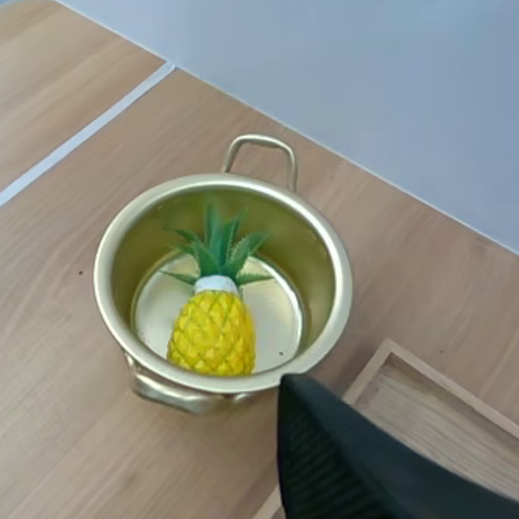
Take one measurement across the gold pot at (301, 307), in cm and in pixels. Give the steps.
Physical span ≈ 16.2 cm
Edge pixels: (116, 337), (328, 224)
Apparent span = √((328 - 116)² + (337 - 224)²) = 240 px
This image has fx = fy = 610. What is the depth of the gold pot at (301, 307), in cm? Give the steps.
Distance = focal length × physical span / apparent span = 610 × 16.2 / 240 = 41.2 cm
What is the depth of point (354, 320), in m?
0.449
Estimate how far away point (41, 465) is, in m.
0.388
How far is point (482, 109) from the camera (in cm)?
42.4
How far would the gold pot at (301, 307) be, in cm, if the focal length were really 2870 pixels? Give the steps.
Distance = focal length × physical span / apparent span = 2870 × 16.2 / 240 = 193.7 cm
